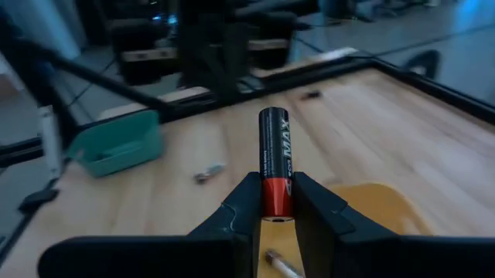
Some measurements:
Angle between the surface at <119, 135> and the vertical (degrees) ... 17
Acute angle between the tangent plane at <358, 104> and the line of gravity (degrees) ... 90
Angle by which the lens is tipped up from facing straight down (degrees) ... 56
